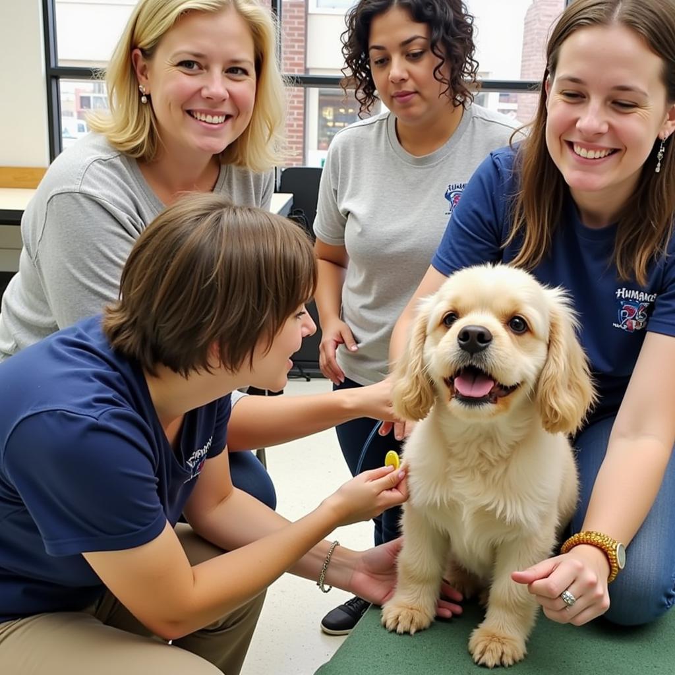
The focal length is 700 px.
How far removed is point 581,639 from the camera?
1.19m

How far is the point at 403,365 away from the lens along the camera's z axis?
3.92ft

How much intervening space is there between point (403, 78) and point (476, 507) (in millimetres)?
1044

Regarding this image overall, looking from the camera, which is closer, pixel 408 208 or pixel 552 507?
pixel 552 507

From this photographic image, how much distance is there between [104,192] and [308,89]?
2.88 meters

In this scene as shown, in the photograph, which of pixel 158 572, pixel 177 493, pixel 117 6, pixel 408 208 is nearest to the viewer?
pixel 158 572

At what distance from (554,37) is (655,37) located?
186mm

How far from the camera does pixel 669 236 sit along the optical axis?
4.15 feet

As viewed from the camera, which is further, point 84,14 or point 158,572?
point 84,14

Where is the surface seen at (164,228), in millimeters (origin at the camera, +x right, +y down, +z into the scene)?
(-250, -158, 1012)

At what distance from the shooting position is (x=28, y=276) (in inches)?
59.7

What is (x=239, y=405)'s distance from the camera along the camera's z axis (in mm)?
1570

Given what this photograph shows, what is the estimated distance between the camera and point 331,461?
2965 mm

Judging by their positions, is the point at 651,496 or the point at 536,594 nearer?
the point at 536,594

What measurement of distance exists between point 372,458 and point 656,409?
79 cm

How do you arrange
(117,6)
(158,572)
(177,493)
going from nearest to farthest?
(158,572)
(177,493)
(117,6)

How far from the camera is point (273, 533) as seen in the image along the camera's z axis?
1160 millimetres

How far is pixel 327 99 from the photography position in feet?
13.4

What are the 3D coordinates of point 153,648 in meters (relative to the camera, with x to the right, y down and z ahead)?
(-0.28, 0.47, 1.06)

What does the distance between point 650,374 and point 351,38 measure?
3.67 feet

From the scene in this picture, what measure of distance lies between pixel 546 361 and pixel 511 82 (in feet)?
10.3

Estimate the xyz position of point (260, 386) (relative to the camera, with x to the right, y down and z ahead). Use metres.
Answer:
(-0.13, 0.08, 1.15)

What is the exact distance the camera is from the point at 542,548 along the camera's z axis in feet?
3.63
